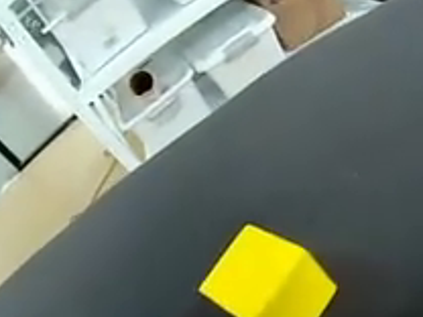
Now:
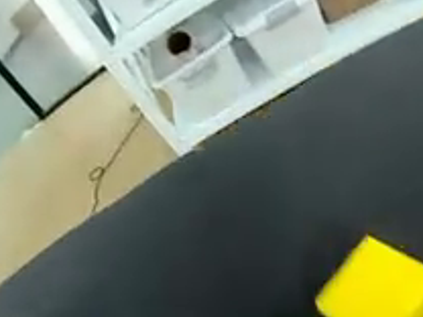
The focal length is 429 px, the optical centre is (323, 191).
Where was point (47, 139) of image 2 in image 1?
[27, 190]
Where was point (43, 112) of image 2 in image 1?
[21, 163]
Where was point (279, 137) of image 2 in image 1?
[198, 152]
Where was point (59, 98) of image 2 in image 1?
[36, 148]
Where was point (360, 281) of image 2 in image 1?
[236, 265]
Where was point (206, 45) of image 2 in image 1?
[169, 84]
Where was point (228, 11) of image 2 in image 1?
[188, 47]
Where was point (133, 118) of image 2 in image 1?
[107, 164]
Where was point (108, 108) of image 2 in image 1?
[83, 156]
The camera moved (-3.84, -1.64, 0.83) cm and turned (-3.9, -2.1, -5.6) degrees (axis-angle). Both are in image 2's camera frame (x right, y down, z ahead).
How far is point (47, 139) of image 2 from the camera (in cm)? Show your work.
Same point in image 1: (27, 190)
Lens distortion: too large to triangulate
Depth by eye ~ 236.4 cm
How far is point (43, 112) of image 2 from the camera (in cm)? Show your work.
Same point in image 1: (21, 163)
Lens distortion: too large to triangulate
Depth by eye ~ 276.4 cm
